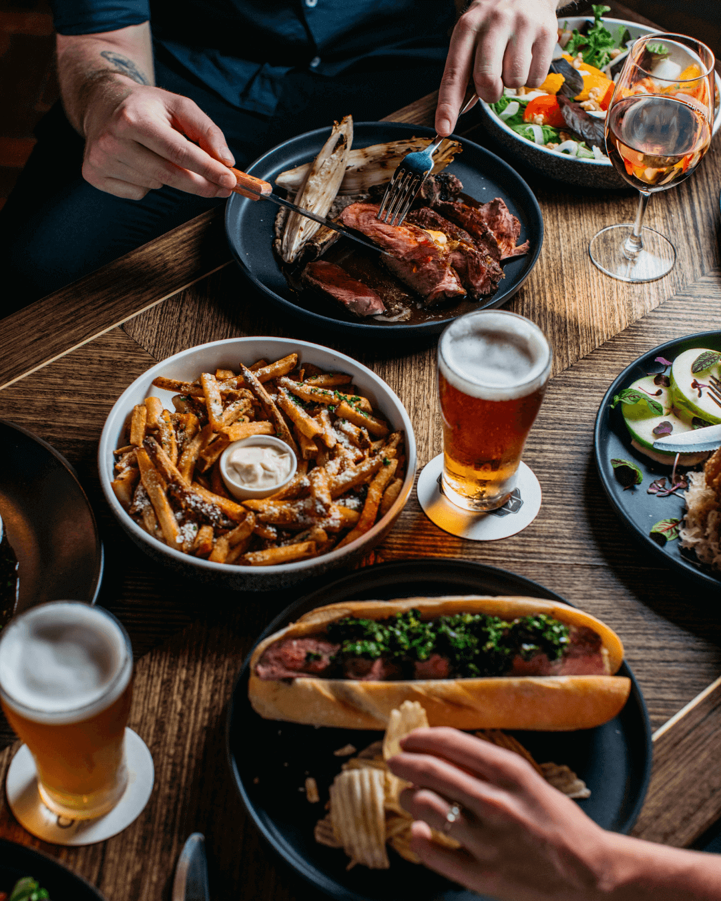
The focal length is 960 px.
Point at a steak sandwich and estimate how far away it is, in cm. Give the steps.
Location: (442, 666)
Edge pixels: (250, 666), (618, 666)
Size in the image = 618 - 250 = 368 px
Actual size ~ 22.6 cm
Depth = focal length * actual size / size in the image = 960 * 22.6 / 368 = 59.0 cm
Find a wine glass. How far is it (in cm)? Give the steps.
Location: (655, 144)
Edge pixels: (626, 279), (677, 34)
Size in the image = sqrt((677 - 626)**2 + (279 - 34)**2) = 250 px
Actual size ~ 20.9 cm
Depth = focal length * actual size / size in the image = 960 * 20.9 / 250 = 80.3 cm
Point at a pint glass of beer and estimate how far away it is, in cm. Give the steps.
Location: (489, 404)
Edge pixels: (474, 510), (499, 312)
Size in the image = sqrt((499 - 474)**2 + (510 - 312)**2) = 200 px
Actual size ~ 13.5 cm
Depth = focal length * actual size / size in the image = 960 * 13.5 / 200 = 64.8 cm
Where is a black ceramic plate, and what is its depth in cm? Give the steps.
Location: (301, 151)
Edge pixels: (228, 235), (539, 211)
Size in the image = sqrt((539 - 228)**2 + (235 - 211)**2) = 312 px
Actual size ~ 29.2 cm
Depth = focal length * actual size / size in the image = 960 * 29.2 / 312 = 89.8 cm
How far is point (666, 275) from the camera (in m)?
0.88
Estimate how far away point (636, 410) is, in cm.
74.0
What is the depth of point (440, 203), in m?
0.91
